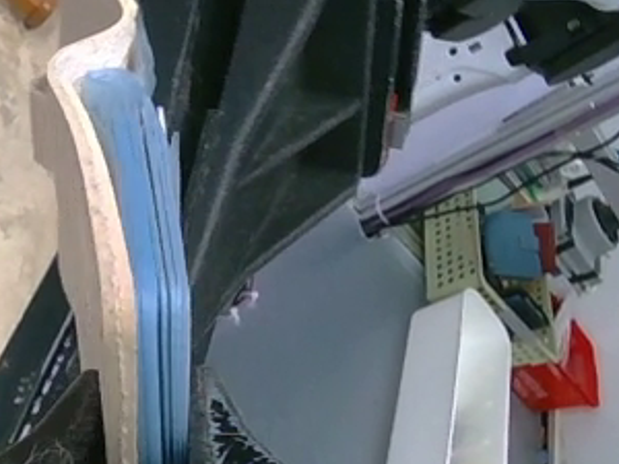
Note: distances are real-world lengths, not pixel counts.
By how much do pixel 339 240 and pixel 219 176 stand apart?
815 mm

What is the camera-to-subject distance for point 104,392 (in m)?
0.111

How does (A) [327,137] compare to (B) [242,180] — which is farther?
(A) [327,137]

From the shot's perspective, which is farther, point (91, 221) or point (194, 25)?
point (194, 25)

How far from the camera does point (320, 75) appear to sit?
19.9 cm

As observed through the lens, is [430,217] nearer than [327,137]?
No

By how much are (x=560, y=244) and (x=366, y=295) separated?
0.738 m

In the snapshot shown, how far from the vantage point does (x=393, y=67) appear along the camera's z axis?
20.6 centimetres

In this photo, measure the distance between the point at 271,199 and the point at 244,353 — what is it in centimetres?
56.5

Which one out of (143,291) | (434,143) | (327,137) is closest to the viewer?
(143,291)

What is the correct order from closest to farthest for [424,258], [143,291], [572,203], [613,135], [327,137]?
1. [143,291]
2. [327,137]
3. [613,135]
4. [424,258]
5. [572,203]

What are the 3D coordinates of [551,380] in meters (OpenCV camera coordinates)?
(0.969, 0.603, 3.390)

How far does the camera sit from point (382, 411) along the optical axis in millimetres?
898

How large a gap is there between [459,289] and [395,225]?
114 millimetres

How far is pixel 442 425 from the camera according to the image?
839 millimetres

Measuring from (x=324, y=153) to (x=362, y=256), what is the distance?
0.796m

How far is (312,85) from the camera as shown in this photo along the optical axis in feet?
0.654

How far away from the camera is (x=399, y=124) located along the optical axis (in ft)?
0.717

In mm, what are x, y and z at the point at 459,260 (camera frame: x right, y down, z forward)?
(193, 38, 1090)

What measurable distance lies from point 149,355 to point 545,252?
1192mm

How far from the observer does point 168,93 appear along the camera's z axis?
16.6 centimetres

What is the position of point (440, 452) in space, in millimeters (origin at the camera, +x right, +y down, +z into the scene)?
(127, 218, 812)

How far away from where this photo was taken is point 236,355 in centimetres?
73.5
